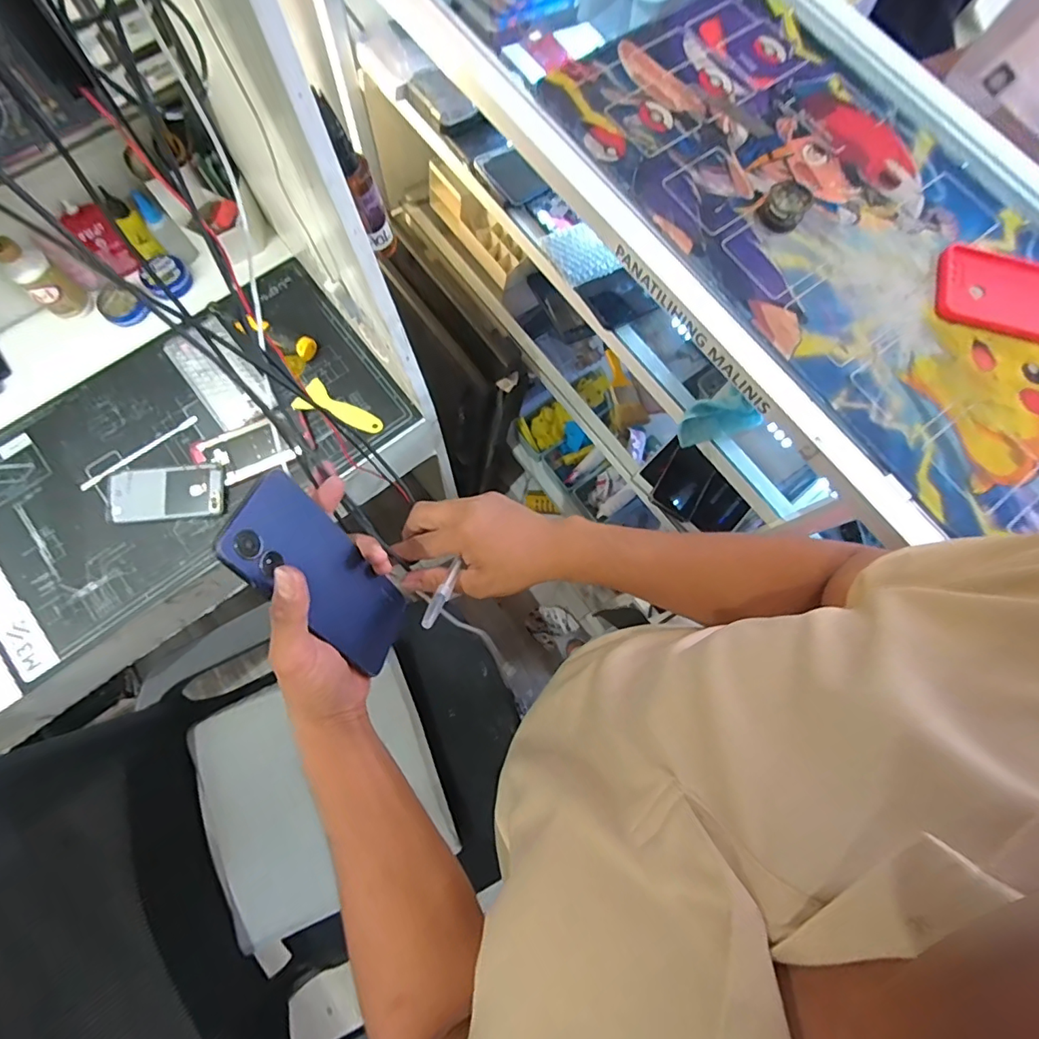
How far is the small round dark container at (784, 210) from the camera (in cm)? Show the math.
Opposite edges: (800, 184), (767, 229)
True span across the view ≈ 5.2 cm
Apparent span = √((800 - 767)² + (229 - 184)²) = 56 px
Focal length ≈ 510 px
Distance = focal length × true span / apparent span = 510 × 5.2 / 56 = 47.4 cm
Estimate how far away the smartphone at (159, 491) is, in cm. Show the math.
Opposite edges: (107, 499), (225, 490)
True span across the view ≈ 15.8 cm
Apparent span = √((225 - 107)² + (499 - 490)²) = 118 px
Distance = focal length × true span / apparent span = 510 × 15.8 / 118 = 68.3 cm
